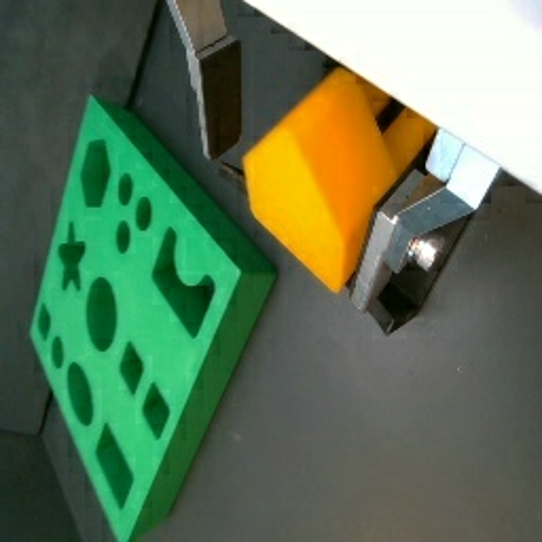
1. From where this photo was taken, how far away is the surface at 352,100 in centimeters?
I'd say 14.1 centimetres.
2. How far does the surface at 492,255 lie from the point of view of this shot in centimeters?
Estimated at 18.6 centimetres.
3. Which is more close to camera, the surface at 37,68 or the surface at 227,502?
The closer one is the surface at 227,502.
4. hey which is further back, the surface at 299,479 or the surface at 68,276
The surface at 68,276 is deeper.
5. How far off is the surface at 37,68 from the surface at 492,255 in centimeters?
It comes to 41.8 centimetres.
